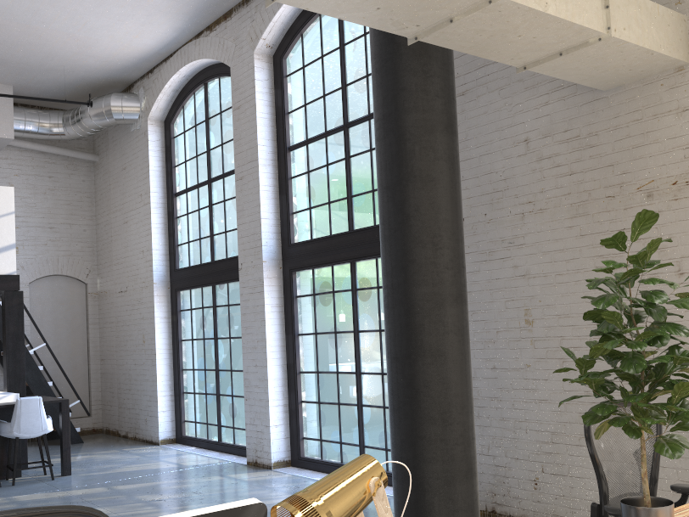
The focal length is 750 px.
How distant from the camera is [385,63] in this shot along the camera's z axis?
4.69m

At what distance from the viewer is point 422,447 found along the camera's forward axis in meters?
4.40

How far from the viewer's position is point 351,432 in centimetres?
767

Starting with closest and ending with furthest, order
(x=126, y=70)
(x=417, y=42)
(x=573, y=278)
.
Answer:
(x=417, y=42)
(x=573, y=278)
(x=126, y=70)

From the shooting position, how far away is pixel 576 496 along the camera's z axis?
5.16m

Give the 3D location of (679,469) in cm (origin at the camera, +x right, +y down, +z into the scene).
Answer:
(206, 130, 458)

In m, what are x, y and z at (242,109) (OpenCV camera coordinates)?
(-1.20, -1.74, 8.93)

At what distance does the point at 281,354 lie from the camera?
8509 millimetres

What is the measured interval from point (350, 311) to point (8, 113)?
6.79 metres

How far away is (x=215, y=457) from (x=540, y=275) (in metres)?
5.53

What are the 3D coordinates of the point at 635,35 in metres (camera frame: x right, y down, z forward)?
(1.63, -1.24, 4.26)

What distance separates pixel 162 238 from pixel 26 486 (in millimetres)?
4181

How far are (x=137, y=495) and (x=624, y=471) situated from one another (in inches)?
206

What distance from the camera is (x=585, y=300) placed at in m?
5.15

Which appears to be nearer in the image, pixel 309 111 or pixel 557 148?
pixel 557 148

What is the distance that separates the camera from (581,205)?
17.1 feet

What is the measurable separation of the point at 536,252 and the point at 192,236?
6248 millimetres

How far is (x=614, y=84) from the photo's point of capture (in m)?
4.95

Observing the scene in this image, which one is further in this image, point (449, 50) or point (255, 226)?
point (255, 226)

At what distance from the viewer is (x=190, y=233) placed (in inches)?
420

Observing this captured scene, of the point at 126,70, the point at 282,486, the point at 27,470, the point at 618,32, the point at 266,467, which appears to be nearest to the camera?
the point at 618,32

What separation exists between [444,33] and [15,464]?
674 centimetres

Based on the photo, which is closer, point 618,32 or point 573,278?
point 618,32
